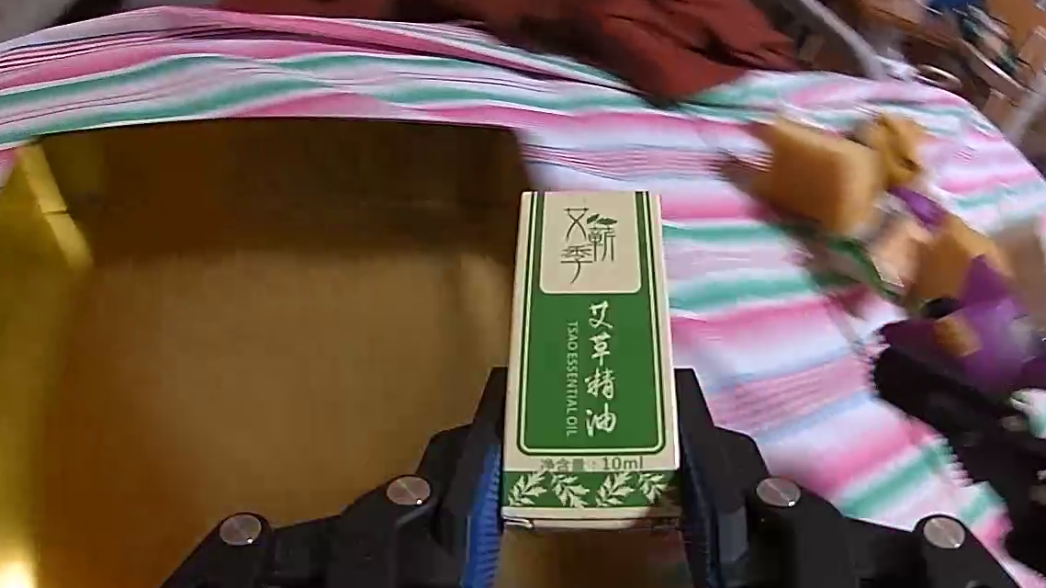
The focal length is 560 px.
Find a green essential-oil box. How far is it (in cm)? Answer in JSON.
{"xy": [590, 356], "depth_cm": 9.9}
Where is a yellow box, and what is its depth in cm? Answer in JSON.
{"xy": [237, 328], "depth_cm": 20.4}
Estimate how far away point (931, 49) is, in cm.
128.5
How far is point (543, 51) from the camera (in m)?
0.423
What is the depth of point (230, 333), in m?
0.202
